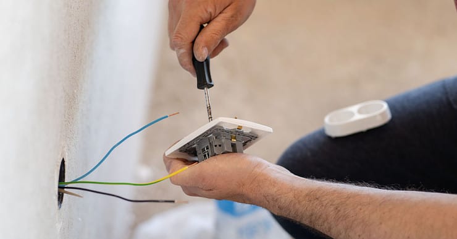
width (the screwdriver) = 2cm
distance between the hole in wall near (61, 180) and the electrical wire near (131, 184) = 9cm
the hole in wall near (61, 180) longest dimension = 6cm
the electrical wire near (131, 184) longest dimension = 18cm
